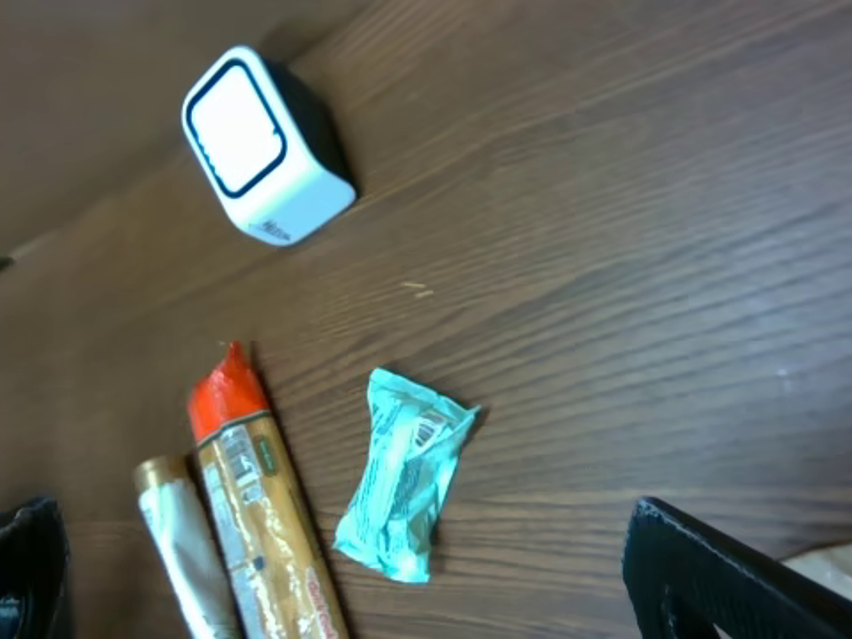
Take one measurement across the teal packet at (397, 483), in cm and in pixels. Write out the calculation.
Physical span ≈ 12.0 cm
Edges: (373, 568), (425, 389)
Span in the image = √((425 - 373)² + (568 - 389)²) = 186 px
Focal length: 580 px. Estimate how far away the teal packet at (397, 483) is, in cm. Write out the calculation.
Distance = focal length × physical span / span in the image = 580 × 12.0 / 186 = 37.4 cm
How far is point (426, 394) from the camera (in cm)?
37.4
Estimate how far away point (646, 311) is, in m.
0.309
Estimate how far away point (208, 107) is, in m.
0.431
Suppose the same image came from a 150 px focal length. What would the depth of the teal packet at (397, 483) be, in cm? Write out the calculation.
Distance = focal length × physical span / span in the image = 150 × 12.0 / 186 = 9.7 cm
